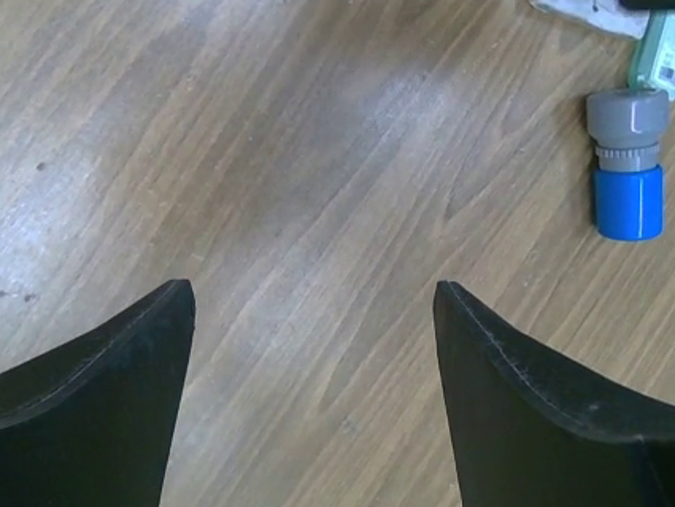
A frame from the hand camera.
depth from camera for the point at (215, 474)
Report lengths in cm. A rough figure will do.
27
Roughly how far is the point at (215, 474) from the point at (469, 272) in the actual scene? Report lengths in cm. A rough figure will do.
14
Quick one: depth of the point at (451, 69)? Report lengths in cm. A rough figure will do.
26
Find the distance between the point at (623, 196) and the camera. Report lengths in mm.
268
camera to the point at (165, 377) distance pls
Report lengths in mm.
128
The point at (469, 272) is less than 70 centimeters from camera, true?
yes
